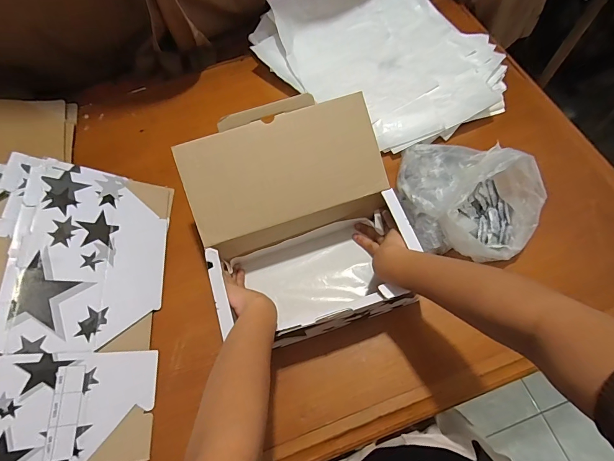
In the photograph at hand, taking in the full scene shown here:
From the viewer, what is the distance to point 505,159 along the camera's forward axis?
1.583ft

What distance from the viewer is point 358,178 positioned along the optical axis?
51.0cm

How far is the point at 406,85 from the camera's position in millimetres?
687

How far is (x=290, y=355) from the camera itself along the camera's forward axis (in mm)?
513

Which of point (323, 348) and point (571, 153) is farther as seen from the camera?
point (571, 153)

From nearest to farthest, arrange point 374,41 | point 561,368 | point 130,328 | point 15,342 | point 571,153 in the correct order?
point 561,368, point 15,342, point 130,328, point 571,153, point 374,41

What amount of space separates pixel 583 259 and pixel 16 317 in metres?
0.847

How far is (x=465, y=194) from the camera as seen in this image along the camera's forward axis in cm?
49.0

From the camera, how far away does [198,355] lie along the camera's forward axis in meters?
0.541

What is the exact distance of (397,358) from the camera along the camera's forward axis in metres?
0.506

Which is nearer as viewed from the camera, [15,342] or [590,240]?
[15,342]

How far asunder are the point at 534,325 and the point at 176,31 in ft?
2.423

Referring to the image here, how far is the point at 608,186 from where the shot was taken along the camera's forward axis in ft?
1.931

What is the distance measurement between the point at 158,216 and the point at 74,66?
0.479m

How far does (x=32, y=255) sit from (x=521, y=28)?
110.5 centimetres

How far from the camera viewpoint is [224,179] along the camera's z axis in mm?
494

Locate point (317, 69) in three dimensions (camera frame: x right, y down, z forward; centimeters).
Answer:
(2.2, -32.8, 71.5)

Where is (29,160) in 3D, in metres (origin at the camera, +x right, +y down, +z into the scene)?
(-0.433, -0.109, 0.546)

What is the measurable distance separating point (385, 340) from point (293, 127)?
0.336 meters

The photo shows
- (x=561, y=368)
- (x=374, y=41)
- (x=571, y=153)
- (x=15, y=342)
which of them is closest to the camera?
(x=561, y=368)

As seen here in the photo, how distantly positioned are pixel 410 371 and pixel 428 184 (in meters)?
0.277

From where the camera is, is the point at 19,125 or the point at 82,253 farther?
the point at 19,125

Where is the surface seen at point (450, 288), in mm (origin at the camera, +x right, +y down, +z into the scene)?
(144, 58, 352)
